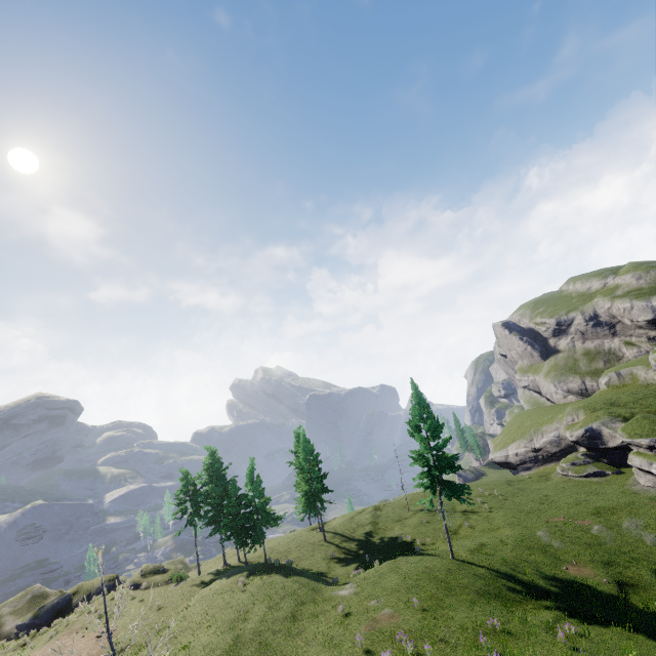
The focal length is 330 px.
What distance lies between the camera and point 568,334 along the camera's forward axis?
6625cm

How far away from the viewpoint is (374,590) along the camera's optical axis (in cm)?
2447

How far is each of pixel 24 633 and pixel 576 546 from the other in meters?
61.0

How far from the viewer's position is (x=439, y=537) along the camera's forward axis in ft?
114

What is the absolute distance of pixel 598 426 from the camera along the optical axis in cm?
4319

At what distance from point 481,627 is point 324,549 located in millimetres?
22850

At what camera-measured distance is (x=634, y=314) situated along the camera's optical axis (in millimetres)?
55562

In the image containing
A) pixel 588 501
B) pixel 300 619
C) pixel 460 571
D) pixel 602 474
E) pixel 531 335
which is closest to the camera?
pixel 300 619

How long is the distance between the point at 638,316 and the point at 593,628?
180ft

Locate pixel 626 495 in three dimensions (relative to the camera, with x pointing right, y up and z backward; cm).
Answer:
(3066, -1720, -3366)

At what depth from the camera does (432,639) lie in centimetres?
1864

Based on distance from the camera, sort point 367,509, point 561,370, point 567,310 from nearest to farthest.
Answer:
point 367,509
point 561,370
point 567,310

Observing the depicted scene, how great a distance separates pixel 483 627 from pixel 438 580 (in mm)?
5426

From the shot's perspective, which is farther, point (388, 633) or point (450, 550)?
point (450, 550)

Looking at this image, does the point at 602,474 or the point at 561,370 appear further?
the point at 561,370

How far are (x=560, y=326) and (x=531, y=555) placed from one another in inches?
2122

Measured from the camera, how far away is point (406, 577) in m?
25.5

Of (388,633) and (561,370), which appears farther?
(561,370)

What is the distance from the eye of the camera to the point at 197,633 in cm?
2270

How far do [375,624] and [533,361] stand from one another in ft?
220

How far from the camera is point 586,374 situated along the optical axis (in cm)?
5931

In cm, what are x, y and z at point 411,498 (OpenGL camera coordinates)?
(1247, -2548, -4897)

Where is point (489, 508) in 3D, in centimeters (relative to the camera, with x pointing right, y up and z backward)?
(1886, -2113, -3831)
